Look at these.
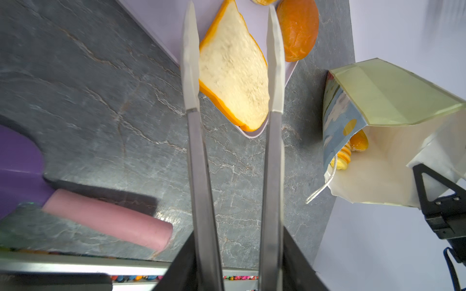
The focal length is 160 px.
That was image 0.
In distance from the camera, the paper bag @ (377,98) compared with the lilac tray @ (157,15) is farther.
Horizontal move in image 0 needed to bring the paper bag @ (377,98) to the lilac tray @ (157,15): left.
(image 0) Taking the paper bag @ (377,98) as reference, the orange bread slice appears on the left side in the photo.
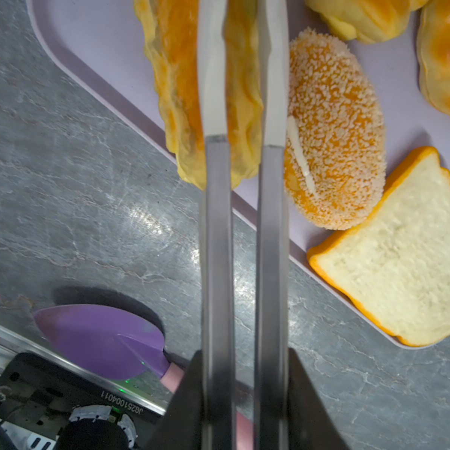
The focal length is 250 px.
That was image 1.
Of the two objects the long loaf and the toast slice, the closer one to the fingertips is the long loaf.
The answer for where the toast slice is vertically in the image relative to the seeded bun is down.
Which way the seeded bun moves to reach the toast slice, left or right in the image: right.
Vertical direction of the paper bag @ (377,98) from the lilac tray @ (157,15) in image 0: down
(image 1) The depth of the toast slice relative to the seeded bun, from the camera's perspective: farther.
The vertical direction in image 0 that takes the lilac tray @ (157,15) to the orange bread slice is down.
